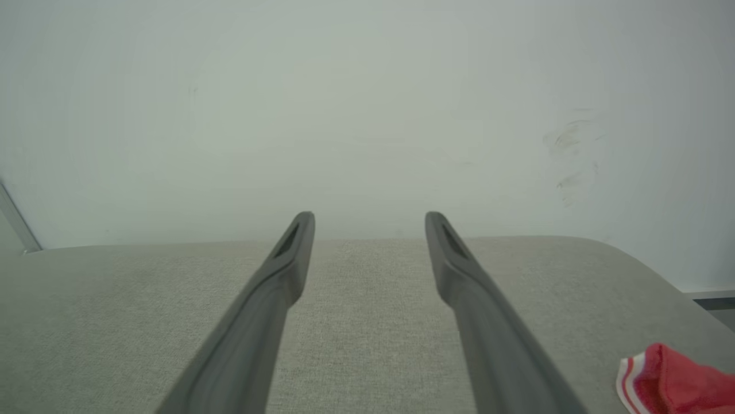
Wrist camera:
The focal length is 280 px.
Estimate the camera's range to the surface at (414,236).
25.5 in
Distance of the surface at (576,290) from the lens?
12.4 in
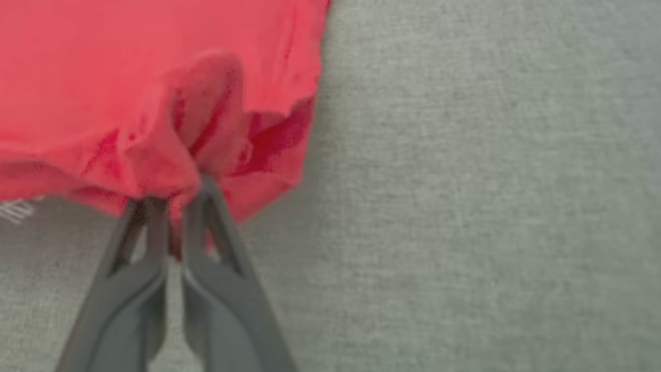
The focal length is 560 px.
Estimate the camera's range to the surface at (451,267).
6.6 in
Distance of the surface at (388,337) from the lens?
6.1 in
